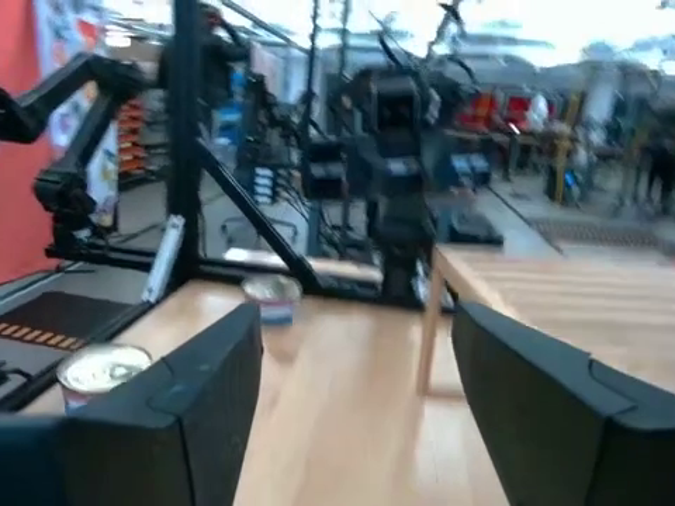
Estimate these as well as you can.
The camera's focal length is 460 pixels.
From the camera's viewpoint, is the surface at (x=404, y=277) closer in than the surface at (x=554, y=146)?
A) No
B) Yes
B
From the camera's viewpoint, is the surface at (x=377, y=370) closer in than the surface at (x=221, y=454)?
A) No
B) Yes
A
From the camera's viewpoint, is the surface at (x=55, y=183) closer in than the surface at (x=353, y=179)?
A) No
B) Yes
A
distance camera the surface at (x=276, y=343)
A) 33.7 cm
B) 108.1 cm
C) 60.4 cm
C
